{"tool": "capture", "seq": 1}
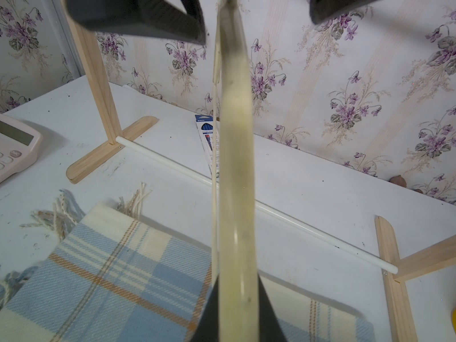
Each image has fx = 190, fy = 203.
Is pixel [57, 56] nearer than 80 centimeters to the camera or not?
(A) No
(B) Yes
B
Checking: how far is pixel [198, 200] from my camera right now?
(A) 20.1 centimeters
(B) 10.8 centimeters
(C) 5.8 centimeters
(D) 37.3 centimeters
D
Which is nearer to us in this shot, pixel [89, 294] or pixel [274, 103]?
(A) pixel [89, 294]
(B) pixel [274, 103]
A
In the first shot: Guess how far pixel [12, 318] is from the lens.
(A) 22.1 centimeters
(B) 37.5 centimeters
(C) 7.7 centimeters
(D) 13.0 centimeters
A
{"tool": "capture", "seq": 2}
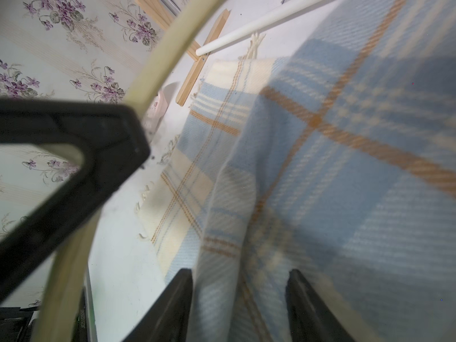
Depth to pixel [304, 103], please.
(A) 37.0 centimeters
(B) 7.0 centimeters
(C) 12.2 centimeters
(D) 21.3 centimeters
C
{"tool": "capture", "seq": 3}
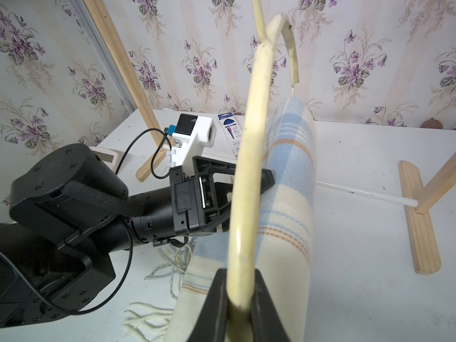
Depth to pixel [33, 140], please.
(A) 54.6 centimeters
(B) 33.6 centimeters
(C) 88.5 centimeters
A
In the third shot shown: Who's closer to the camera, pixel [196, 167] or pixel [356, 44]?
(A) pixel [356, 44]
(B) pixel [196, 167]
B
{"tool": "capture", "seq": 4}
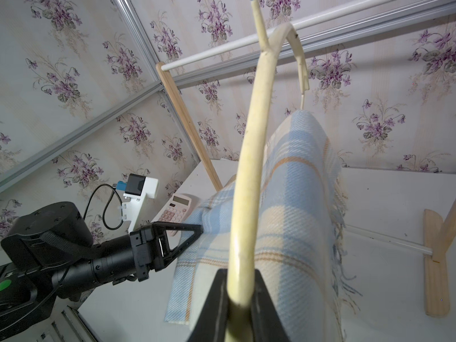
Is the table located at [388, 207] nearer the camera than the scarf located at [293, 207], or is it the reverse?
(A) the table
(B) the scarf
B
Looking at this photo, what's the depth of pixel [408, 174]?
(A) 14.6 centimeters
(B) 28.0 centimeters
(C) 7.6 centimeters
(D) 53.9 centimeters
D
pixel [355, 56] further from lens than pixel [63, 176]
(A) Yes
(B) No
B
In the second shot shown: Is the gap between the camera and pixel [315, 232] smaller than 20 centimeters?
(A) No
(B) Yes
B
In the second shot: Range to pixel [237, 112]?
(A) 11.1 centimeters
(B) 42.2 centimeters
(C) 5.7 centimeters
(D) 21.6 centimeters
D
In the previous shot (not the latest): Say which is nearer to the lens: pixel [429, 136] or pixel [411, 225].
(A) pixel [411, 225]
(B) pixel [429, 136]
A
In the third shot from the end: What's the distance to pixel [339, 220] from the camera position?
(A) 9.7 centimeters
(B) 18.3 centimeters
A
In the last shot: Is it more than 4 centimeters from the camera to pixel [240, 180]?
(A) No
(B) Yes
B
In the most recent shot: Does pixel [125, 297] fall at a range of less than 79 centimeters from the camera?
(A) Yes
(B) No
A
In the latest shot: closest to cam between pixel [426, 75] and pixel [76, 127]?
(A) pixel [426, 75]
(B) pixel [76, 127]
A
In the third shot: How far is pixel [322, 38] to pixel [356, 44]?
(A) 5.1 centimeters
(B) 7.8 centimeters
B
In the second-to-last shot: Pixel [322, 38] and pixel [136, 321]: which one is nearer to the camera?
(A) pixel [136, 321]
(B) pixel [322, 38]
A
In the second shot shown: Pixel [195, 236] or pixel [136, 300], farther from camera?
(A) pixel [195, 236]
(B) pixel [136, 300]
B
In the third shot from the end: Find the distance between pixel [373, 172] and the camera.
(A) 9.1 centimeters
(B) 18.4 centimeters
A
